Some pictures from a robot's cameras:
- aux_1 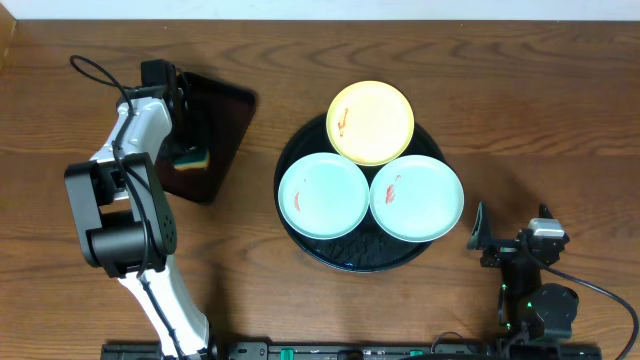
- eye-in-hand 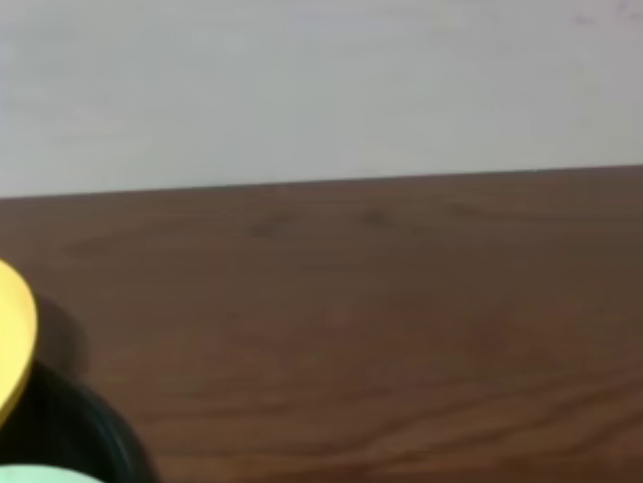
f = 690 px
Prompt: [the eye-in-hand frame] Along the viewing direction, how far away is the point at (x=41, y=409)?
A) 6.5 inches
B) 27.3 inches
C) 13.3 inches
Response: C)

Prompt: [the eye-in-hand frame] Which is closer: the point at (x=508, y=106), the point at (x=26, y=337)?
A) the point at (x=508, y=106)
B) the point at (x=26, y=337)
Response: B)

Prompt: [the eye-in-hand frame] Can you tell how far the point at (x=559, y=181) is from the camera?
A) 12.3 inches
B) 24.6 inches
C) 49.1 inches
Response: B)

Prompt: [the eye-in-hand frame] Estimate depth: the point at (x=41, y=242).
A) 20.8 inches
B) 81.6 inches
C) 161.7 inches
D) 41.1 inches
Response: A)

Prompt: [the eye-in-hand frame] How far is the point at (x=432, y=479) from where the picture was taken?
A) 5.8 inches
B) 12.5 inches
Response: B)

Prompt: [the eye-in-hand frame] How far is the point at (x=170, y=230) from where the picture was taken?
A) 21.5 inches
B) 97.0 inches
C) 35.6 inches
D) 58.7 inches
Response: A)

